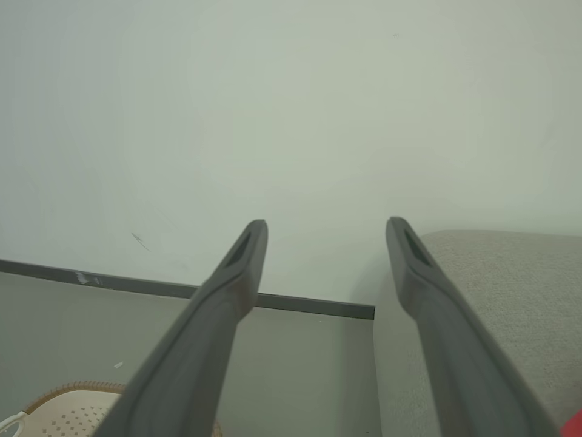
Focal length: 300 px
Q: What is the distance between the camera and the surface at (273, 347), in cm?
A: 66 centimeters
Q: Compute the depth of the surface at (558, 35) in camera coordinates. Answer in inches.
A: 14 inches
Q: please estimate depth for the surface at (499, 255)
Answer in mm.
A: 369 millimeters
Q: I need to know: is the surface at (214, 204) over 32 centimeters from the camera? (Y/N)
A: Y
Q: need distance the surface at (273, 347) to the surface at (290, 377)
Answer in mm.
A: 77 millimeters
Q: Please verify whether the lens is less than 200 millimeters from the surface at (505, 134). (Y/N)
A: N
